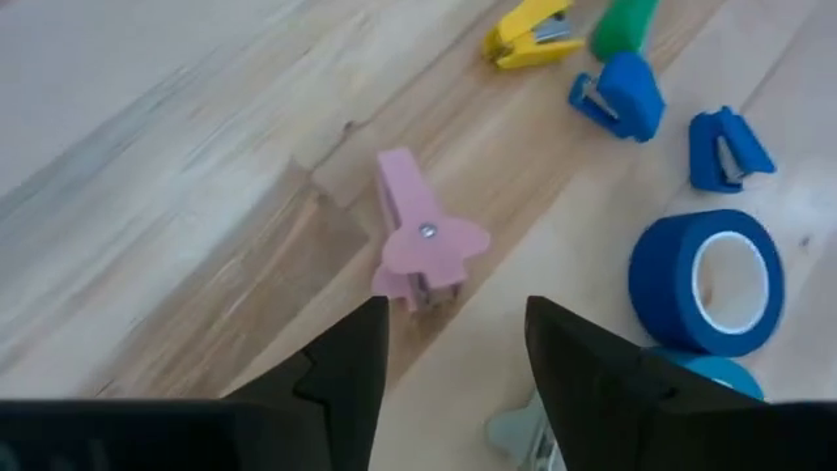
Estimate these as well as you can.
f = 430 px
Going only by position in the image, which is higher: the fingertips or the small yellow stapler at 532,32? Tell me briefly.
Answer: In the image, the small yellow stapler at 532,32 appears higher than the fingertips.
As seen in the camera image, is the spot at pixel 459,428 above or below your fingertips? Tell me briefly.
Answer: The spot at pixel 459,428 appears below the fingertips in the camera image.
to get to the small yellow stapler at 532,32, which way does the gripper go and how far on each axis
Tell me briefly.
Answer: 3.4 centimetres right, 7.6 centimetres up and 8.9 centimetres forward.
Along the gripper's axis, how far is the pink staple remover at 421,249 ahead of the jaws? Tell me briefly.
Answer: Around 2.2 centimetres to go.
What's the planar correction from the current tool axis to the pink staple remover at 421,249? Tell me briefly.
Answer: About 1.0 centimetres left and 0.9 centimetres up.
